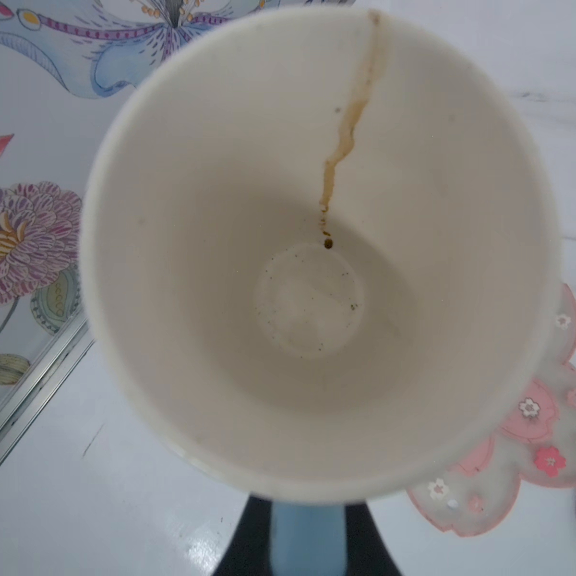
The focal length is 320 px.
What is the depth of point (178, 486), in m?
0.200
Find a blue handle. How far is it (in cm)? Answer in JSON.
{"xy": [308, 545], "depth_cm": 6.1}
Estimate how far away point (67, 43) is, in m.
0.185
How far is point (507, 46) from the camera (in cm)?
24.9
